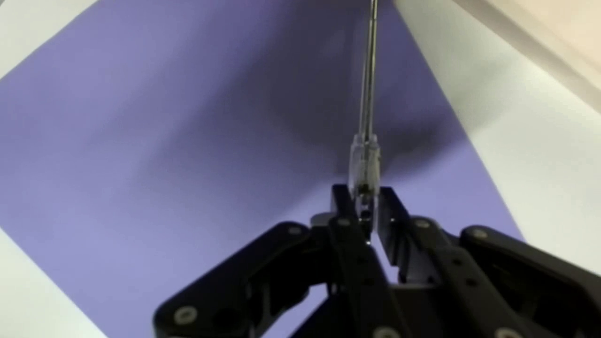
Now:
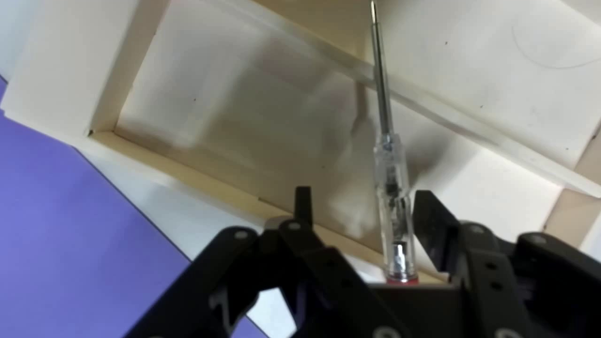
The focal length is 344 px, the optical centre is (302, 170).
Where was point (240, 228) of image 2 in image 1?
on the gripper
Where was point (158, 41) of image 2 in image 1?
out of view
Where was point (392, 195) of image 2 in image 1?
moved
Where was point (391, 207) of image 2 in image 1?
moved
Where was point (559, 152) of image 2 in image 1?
out of view
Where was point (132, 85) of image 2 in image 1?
out of view
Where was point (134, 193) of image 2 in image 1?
[415, 26]
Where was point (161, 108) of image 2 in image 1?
out of view
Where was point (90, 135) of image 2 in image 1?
out of view
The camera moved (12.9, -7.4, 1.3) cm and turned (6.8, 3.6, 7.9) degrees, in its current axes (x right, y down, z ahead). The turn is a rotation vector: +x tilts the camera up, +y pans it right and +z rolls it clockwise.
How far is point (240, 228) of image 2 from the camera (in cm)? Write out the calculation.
Match in image 1: it moves with the camera, so can't triangulate
Depth ≈ 11.8 cm
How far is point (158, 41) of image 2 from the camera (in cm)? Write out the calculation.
Match in image 1: out of view, so can't triangulate
Depth ≈ 17.2 cm
